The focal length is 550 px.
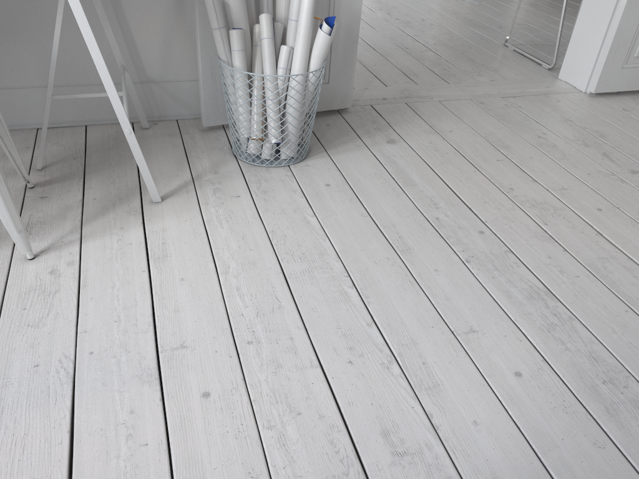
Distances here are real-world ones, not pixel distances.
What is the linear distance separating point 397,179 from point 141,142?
38.0 inches

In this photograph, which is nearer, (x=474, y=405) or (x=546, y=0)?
(x=474, y=405)

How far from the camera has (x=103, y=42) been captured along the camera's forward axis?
2030 millimetres

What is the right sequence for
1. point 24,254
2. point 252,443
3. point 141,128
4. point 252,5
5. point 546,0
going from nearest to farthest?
1. point 252,443
2. point 24,254
3. point 252,5
4. point 141,128
5. point 546,0

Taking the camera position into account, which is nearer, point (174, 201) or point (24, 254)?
point (24, 254)

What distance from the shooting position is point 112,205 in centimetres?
172

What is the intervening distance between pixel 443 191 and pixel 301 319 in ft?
2.72

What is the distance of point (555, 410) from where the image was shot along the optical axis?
3.91 ft

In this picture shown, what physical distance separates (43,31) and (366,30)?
7.08 feet

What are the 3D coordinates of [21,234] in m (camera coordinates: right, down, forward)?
(-0.78, -0.01, 1.44)

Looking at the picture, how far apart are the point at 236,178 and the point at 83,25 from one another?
26.8 inches

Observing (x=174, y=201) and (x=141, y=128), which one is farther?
(x=141, y=128)

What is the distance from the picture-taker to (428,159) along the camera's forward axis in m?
2.13

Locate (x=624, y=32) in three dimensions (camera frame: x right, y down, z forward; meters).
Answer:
(1.45, -0.98, 2.64)

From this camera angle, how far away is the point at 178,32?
2089mm

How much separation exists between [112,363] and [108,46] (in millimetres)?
1326

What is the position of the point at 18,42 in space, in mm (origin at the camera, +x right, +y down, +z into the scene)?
(-1059, -686, 1947)

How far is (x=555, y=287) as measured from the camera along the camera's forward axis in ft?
5.05

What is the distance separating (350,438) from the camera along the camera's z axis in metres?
1.10

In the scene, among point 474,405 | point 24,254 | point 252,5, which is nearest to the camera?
point 474,405

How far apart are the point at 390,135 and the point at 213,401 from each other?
4.80 ft

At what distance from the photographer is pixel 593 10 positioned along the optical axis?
2743 millimetres

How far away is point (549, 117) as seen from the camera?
8.40ft
